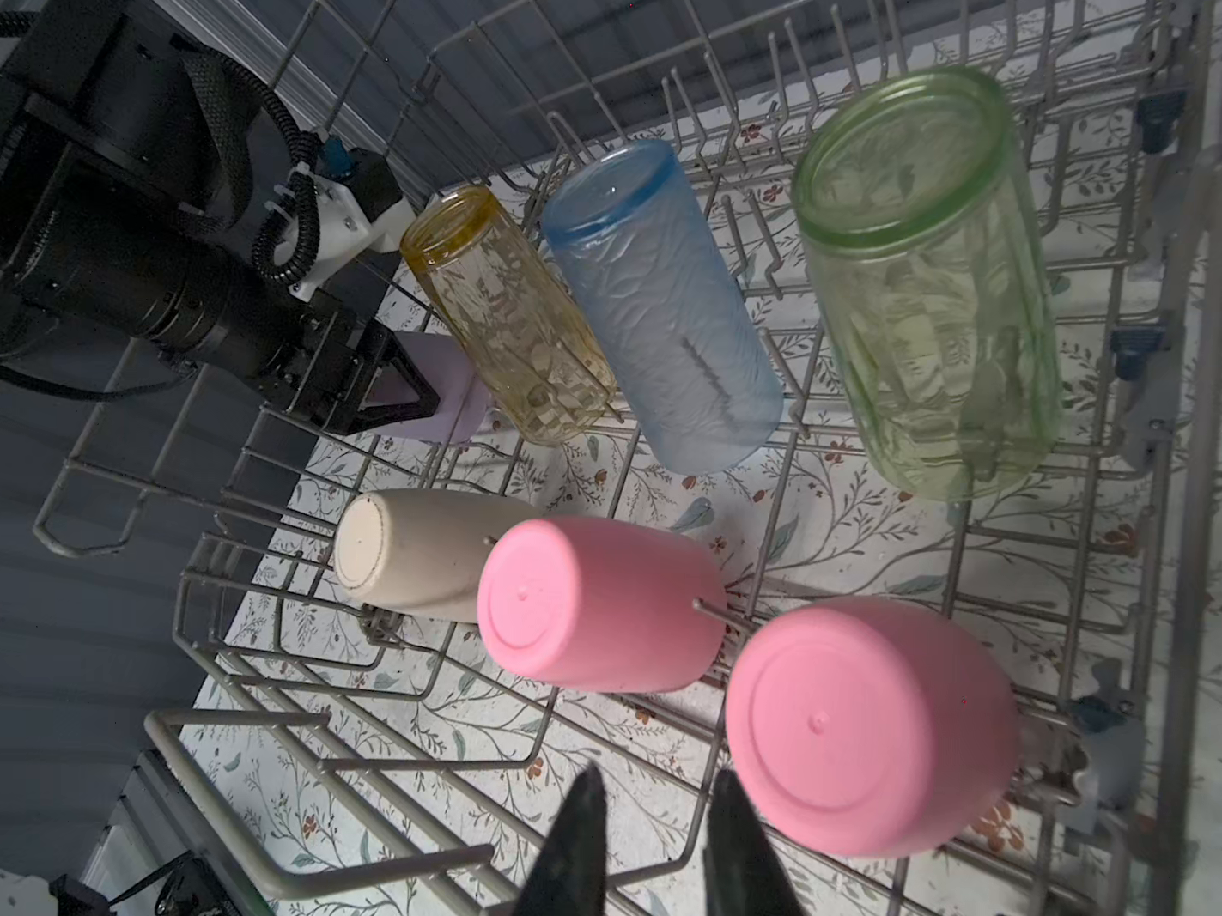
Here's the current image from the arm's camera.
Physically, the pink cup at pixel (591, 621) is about 8.9 cm in length.
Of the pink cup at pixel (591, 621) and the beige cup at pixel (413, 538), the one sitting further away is the beige cup.
